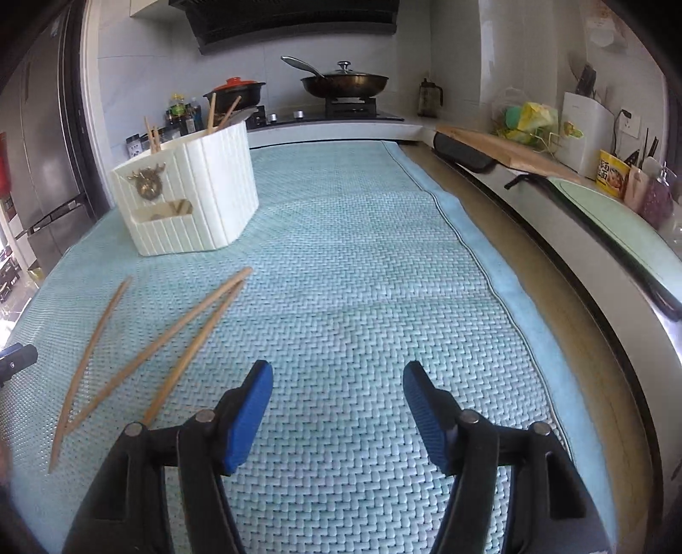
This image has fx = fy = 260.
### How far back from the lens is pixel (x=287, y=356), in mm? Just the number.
171

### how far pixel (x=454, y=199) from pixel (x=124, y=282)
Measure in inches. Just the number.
17.8

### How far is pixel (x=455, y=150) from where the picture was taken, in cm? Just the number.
43.8

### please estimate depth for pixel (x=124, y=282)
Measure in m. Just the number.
0.237

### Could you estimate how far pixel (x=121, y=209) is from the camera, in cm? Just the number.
22.6

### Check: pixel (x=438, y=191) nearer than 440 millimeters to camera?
Yes.

